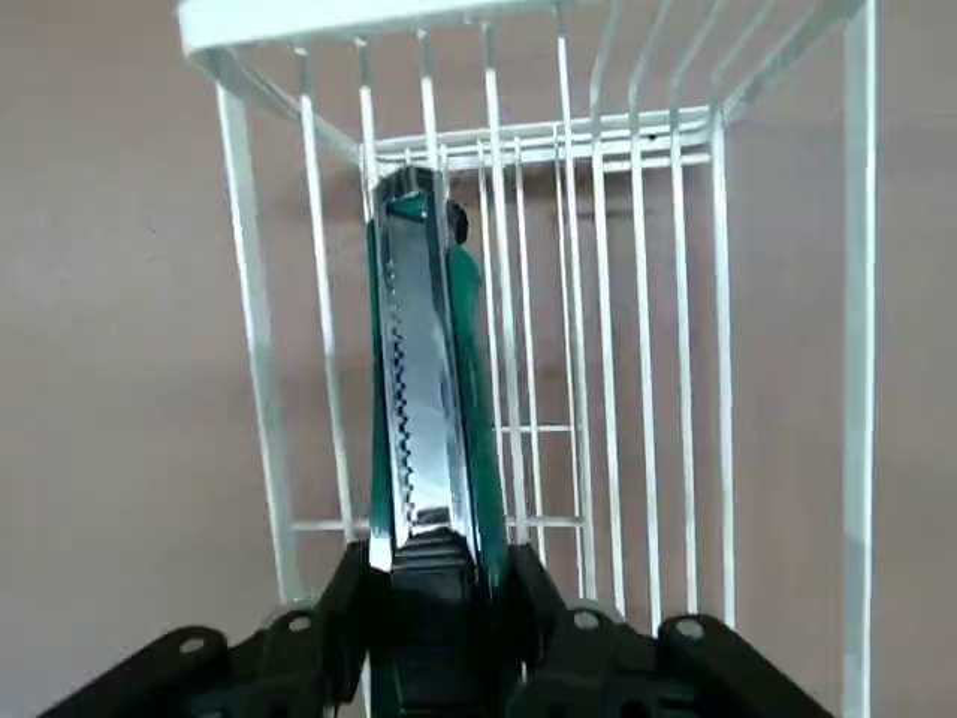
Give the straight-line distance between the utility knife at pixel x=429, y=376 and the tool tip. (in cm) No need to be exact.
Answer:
5
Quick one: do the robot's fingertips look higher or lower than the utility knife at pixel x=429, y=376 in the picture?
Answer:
lower
